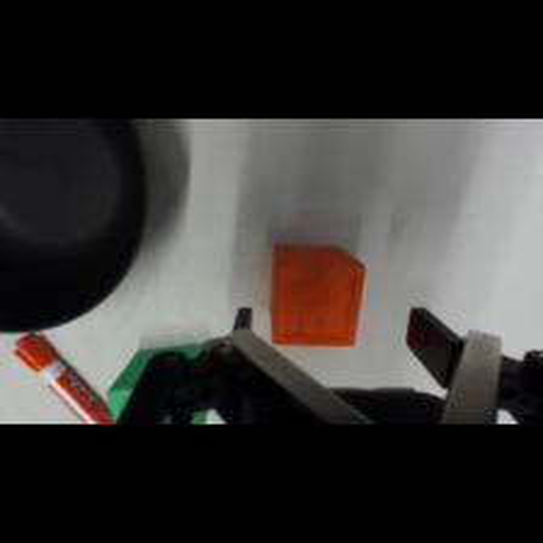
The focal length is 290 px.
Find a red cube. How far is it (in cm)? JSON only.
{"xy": [318, 294], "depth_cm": 17.5}
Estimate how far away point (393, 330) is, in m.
0.243
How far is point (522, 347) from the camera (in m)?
0.250
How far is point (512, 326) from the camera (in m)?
0.244
